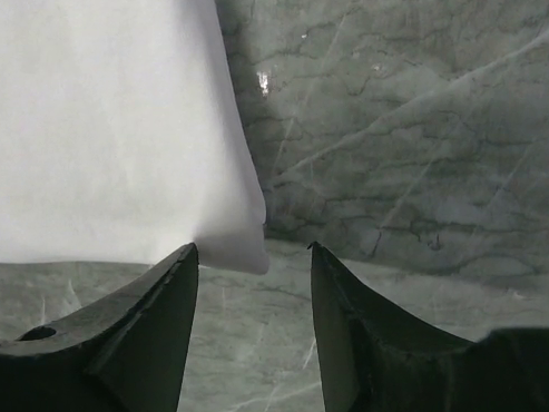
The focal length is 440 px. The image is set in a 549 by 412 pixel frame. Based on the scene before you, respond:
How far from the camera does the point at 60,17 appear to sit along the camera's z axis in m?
0.119

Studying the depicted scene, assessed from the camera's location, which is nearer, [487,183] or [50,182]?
[487,183]

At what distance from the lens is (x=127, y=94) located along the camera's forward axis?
0.127 metres

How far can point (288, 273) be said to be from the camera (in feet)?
0.547

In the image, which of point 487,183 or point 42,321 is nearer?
point 487,183

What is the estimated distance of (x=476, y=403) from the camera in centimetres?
3.7

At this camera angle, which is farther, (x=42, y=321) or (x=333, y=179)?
(x=42, y=321)

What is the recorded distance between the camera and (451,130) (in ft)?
0.403

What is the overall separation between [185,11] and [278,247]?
86 mm

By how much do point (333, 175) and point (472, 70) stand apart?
4.9cm

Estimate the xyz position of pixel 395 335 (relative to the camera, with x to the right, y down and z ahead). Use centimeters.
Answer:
(2.1, 2.2, 7.5)

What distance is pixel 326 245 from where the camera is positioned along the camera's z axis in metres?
0.155

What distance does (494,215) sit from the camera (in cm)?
13.3

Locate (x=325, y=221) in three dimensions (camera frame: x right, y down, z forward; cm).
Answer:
(1.7, 0.5, 15.0)

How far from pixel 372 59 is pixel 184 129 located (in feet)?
0.187

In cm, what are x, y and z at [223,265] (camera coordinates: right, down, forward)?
(-1.8, 2.1, 15.6)

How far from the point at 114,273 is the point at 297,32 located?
133mm

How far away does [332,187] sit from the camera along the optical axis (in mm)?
142

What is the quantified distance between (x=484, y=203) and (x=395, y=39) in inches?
2.20

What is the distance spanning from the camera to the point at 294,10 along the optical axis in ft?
0.382

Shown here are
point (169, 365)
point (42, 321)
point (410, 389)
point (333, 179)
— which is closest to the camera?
point (410, 389)

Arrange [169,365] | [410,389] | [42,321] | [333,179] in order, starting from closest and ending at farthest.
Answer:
[410,389]
[169,365]
[333,179]
[42,321]

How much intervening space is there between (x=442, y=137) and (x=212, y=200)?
0.236 feet
